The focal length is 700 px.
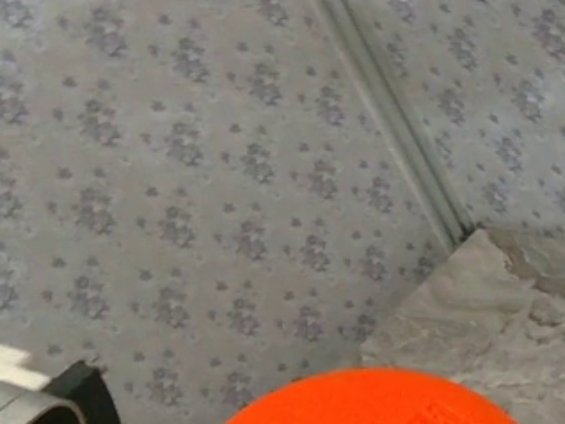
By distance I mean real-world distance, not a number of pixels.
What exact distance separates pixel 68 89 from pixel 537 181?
1.626ft

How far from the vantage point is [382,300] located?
887 mm

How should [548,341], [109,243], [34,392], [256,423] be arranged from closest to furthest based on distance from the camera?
[256,423] → [34,392] → [548,341] → [109,243]

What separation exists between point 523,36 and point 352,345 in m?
0.424

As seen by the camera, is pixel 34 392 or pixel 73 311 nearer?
pixel 34 392

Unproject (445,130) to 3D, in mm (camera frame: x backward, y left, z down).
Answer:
(-830, -195, -97)

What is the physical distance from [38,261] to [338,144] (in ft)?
1.185

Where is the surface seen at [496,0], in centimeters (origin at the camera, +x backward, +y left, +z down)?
(-64.5, -19.8, -19.5)

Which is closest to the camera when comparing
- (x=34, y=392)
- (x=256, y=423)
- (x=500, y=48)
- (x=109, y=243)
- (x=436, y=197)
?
(x=256, y=423)

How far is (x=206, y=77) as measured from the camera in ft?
2.500

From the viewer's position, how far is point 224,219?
779 mm

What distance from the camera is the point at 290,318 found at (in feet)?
2.706

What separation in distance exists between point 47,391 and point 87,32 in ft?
1.964

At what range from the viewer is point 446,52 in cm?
74.4

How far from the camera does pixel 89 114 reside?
0.709 meters

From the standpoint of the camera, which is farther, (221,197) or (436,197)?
(436,197)

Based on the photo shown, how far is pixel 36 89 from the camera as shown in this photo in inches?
27.02

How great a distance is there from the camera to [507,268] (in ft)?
2.494

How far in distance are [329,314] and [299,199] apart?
149 millimetres

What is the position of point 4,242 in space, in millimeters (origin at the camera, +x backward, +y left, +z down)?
(-678, 260, 30)

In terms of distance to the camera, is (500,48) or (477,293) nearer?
(500,48)

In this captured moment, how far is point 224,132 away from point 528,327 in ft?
1.248

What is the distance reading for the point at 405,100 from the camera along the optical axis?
0.849 metres
